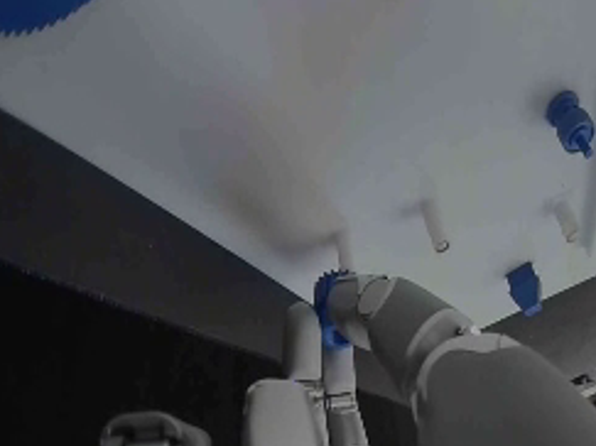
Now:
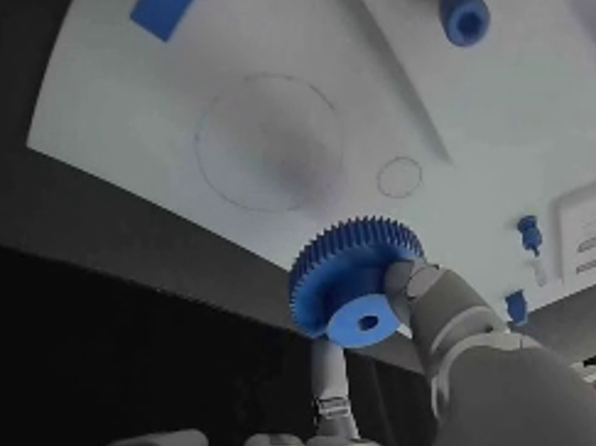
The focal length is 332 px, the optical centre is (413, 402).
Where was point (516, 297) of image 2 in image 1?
[523, 272]
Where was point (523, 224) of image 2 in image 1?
[561, 102]
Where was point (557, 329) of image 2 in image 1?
[561, 333]
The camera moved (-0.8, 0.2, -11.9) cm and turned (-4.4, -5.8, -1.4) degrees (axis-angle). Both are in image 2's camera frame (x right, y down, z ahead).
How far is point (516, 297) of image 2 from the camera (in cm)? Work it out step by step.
Match in image 1: (523, 272)
Lens distortion: too large to triangulate
Depth: about 29.7 cm
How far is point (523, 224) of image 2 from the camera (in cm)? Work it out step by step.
Match in image 1: (561, 102)
Lens distortion: too large to triangulate
Depth: about 20.1 cm
